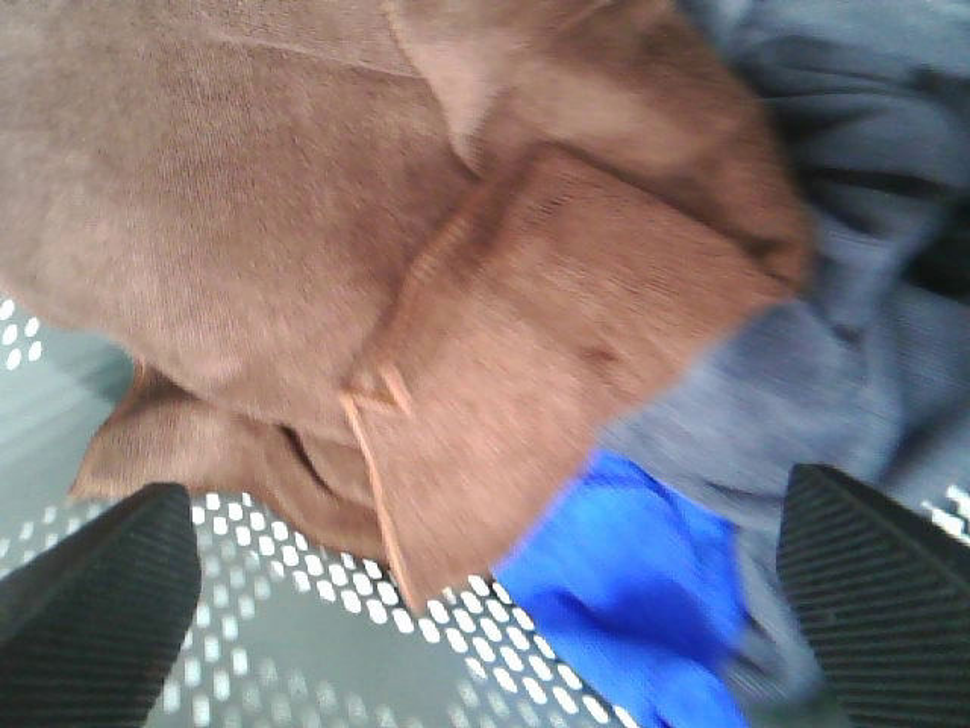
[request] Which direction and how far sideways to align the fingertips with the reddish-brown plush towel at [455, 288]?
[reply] 6 mm to the left
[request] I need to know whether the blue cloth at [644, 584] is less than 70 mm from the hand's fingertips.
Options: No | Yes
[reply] No
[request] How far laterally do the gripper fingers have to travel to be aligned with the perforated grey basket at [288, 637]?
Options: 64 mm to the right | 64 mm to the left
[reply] 64 mm to the left
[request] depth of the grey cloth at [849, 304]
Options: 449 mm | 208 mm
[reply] 208 mm
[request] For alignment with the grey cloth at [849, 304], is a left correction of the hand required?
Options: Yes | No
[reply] No
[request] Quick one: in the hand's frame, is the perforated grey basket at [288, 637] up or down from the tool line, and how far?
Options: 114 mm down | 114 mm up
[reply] 114 mm down
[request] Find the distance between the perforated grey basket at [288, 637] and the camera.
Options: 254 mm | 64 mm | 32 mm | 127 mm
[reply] 254 mm
